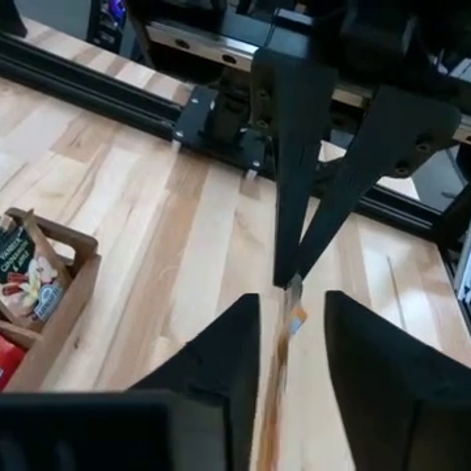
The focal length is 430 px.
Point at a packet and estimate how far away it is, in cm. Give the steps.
Pixel: (20, 272)
Edges: (0, 244), (55, 305)
Apparent span = sqrt((55 - 0)**2 + (305 - 244)**2) = 82 px
Actual span ~ 5.6 cm
Depth = focal length * actual span / apparent span = 430 * 5.6 / 82 = 29.4 cm
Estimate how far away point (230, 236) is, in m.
0.480
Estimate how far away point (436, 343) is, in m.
0.485
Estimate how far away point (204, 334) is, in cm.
8.0
